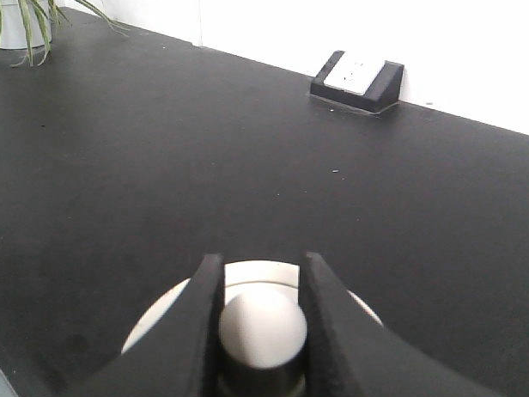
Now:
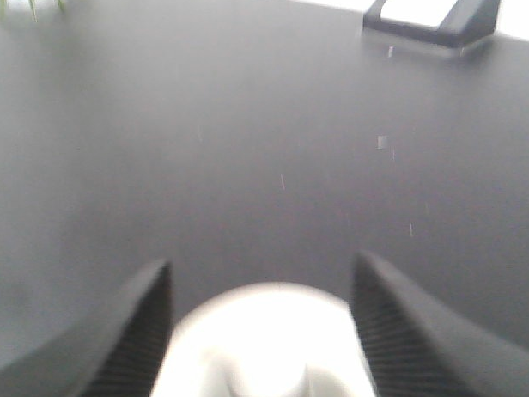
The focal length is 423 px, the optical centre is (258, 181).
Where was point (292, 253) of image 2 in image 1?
[291, 236]
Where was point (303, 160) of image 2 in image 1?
[286, 182]
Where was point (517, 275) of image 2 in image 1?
[412, 244]
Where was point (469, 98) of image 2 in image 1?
[384, 145]
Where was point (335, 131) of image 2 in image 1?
[303, 164]
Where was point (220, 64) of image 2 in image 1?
[208, 112]
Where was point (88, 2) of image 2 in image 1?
[69, 45]
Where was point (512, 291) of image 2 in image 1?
[409, 251]
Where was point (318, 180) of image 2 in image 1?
[298, 195]
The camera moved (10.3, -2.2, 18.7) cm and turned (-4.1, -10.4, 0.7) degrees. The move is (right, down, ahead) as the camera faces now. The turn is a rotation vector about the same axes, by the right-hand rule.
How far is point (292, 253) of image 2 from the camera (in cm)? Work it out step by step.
Match in image 1: (291, 236)
Lens distortion: small
With the camera's turn undone = (291, 236) rotated by (4.1, 10.4, -0.7) degrees = (370, 206)
Parallax in x = 370 − 292 = 78 px
Pixels from centre = 370 − 258 = 112 px
Depth = (focal length × move right − pixels from centre × move ahead) ÷ parallax = (423 × 10.3 − 112 × 18.7) ÷ 78 = (4356.9 − 2094.4) ÷ 78 = 2262.5 ÷ 78 = 29.0 cm
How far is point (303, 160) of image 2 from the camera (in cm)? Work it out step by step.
Match in image 1: (286, 182)
Lens distortion: small
With the camera's turn undone = (286, 182) rotated by (4.1, 10.4, -0.7) degrees = (365, 150)
Parallax in x = 365 − 303 = 62 px
Pixels from centre = 365 − 258 = 107 px
Depth = (focal length × move right − pixels from centre × move ahead) ÷ parallax = (423 × 10.3 − 107 × 18.7) ÷ 62 = (4356.9 − 2000.9) ÷ 62 = 2356 ÷ 62 = 38.0 cm
